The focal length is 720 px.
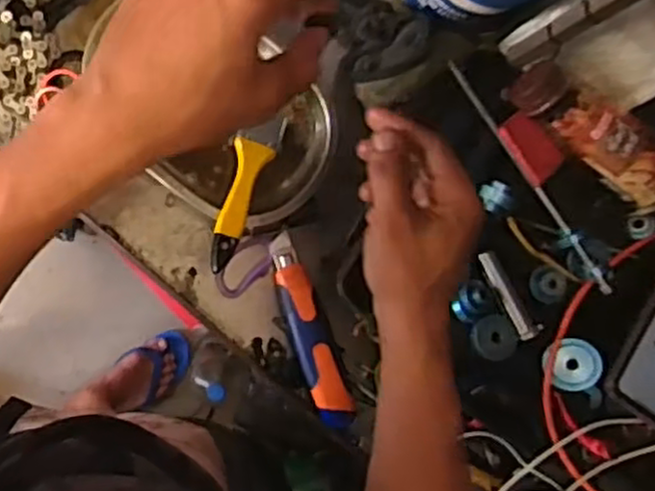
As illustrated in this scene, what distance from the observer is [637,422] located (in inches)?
25.71

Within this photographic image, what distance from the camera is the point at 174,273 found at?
1.981 ft

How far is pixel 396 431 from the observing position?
1.596 feet

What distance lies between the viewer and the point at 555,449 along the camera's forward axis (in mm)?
632

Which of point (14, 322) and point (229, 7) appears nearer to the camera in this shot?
point (229, 7)

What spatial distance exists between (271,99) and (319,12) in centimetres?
7.0

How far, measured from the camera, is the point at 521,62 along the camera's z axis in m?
0.625

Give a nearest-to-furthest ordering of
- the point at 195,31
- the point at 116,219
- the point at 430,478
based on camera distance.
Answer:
the point at 195,31, the point at 430,478, the point at 116,219

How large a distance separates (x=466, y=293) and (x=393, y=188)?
6.56 inches

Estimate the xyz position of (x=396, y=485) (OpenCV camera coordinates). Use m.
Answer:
(0.040, 0.156, 0.481)

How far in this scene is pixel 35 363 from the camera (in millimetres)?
1351

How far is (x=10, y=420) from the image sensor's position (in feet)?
1.985

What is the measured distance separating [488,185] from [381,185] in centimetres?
18.4

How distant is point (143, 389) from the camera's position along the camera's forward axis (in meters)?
1.350

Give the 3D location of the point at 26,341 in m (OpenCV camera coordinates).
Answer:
(-0.609, 0.193, 1.352)

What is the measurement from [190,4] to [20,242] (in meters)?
0.135

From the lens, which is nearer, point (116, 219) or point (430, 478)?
point (430, 478)

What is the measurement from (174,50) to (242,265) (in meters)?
0.323

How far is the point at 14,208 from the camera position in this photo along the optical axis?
318 millimetres

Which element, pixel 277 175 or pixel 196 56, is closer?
pixel 196 56

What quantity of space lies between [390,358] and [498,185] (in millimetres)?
214

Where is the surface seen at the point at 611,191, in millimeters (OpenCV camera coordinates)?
(227, -44, 680)

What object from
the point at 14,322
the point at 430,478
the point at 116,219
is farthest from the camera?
the point at 14,322
